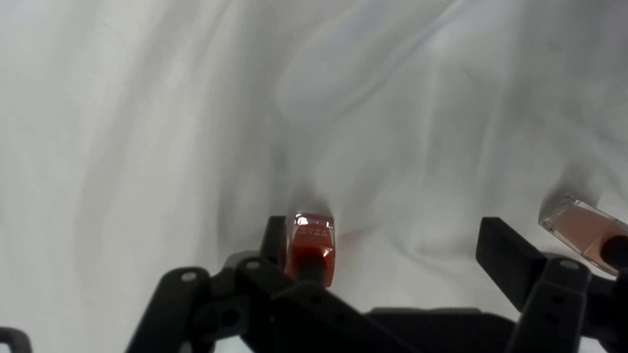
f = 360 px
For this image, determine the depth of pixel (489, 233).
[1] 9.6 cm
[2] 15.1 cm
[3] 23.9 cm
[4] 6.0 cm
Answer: [2]
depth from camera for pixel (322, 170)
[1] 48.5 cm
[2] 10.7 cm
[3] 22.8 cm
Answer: [3]
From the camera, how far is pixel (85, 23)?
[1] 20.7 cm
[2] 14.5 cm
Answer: [1]
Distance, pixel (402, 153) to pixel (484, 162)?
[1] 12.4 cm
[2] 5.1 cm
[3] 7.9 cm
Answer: [2]
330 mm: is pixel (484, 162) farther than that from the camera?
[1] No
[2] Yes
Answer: [1]
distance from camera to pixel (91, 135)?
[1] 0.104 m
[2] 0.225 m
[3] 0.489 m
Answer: [2]
